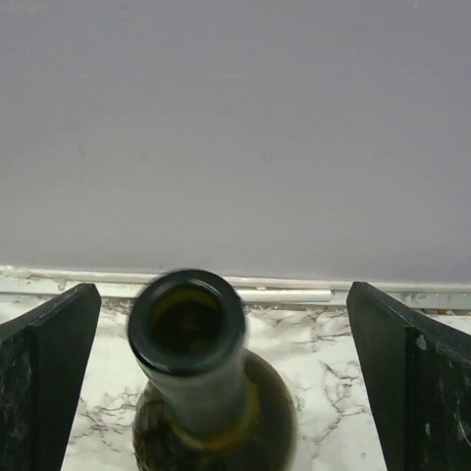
Lining my fingers up with the bottle takes a sideways move of 0.2 cm left.
